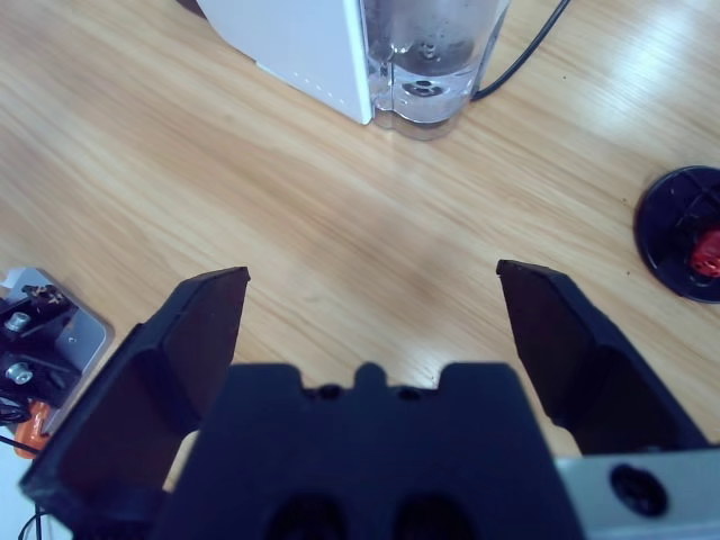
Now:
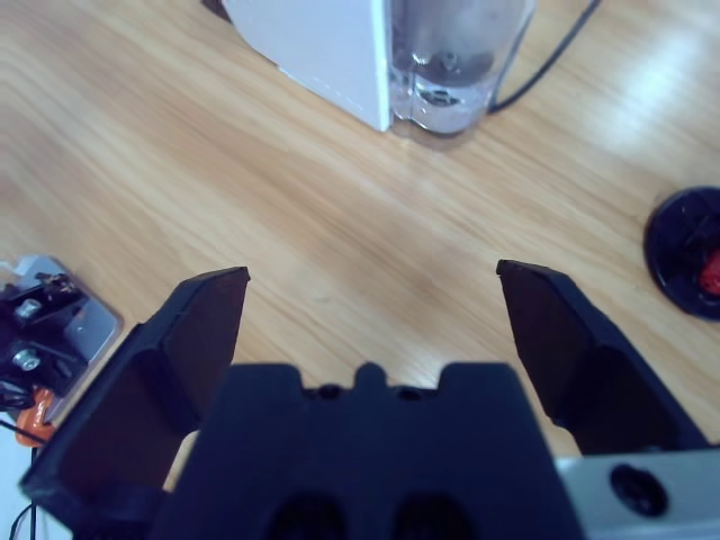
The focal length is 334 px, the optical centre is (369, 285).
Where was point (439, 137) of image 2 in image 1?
[422, 128]
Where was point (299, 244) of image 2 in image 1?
[287, 244]
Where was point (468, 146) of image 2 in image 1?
[453, 136]
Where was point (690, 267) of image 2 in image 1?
[681, 249]
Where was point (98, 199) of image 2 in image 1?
[81, 207]
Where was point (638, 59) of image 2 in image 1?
[623, 38]
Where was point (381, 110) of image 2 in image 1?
[363, 103]
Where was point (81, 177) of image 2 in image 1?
[63, 185]
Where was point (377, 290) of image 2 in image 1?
[367, 287]
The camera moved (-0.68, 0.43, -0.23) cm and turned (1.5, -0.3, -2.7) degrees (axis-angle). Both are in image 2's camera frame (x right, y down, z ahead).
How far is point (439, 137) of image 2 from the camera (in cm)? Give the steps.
Match in image 1: (422, 128)
Lens distortion: small
With the camera's turn undone = (422, 128) rotated by (-1.5, 0.3, 2.7) degrees = (430, 141)
Disparity in x = 430 - 439 = -9 px, too small to triangulate
Depth by eye ≈ 27.9 cm
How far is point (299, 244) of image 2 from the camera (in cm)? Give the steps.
Match in image 1: (287, 244)
Lens distortion: small
With the camera's turn undone = (287, 244) rotated by (-1.5, 0.3, 2.7) degrees = (291, 249)
Disparity in x = 291 - 299 = -8 px, too small to triangulate
Depth by eye ≈ 29.1 cm
